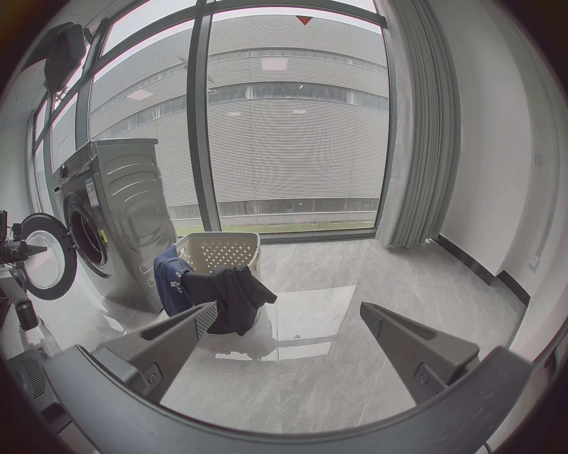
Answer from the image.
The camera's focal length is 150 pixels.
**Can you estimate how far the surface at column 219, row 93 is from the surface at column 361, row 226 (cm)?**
roughly 159.6 cm

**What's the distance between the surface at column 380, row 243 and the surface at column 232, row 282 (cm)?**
roughly 126.5 cm

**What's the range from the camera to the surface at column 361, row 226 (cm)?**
roughly 136.8 cm

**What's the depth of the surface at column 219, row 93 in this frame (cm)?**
roughly 80.6 cm

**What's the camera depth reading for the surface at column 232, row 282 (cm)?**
roughly 44.3 cm

